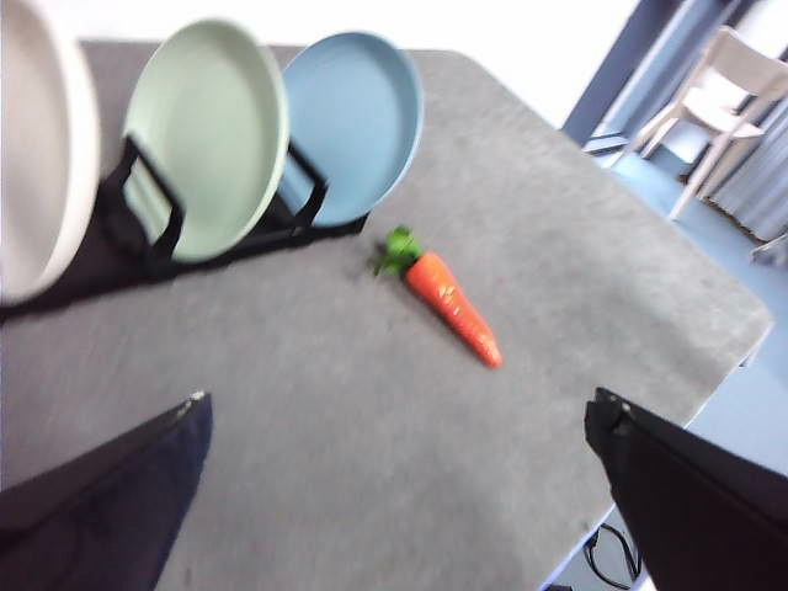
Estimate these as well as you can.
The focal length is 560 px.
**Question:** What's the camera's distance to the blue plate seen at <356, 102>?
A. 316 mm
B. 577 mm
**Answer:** B.

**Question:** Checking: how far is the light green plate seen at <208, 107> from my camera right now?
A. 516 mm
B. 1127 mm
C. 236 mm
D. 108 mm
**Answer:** A.

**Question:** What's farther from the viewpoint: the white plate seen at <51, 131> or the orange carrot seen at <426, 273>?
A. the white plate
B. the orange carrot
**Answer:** B.

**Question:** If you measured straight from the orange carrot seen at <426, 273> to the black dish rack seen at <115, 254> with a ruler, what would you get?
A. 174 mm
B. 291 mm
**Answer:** B.

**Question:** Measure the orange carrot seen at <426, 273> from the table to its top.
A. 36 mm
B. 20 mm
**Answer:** A.

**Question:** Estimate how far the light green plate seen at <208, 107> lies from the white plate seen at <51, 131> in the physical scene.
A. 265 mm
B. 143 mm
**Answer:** B.

